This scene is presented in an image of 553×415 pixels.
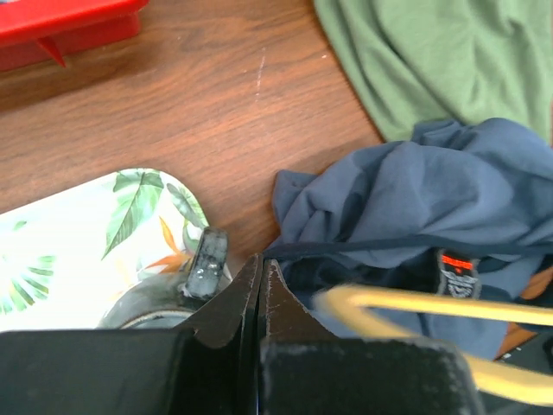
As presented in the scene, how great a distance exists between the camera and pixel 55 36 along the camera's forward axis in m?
0.21

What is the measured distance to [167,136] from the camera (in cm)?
25.9

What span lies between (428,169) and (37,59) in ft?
0.92

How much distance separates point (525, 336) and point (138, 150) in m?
0.42

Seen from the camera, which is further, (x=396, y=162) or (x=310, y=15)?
(x=310, y=15)

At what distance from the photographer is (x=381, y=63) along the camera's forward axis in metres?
0.28

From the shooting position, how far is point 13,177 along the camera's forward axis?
0.23 m

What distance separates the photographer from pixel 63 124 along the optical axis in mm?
241

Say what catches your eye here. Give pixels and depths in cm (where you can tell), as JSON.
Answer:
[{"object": "glass", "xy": [208, 260]}, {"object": "leaf-print tray", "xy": [70, 234], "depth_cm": 24.0}]

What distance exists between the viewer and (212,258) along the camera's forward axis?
0.19 meters

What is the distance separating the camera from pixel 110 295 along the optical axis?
247mm

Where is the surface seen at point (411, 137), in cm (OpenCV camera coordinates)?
(11.2, -6.2, 29.0)

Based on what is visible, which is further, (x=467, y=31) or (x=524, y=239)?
(x=467, y=31)

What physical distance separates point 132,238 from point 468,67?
0.968ft

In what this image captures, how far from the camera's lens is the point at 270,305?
91 mm

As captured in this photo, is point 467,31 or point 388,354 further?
point 467,31

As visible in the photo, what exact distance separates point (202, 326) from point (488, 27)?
1.065ft

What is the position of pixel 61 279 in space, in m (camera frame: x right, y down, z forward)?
(-0.158, 0.050, 0.239)
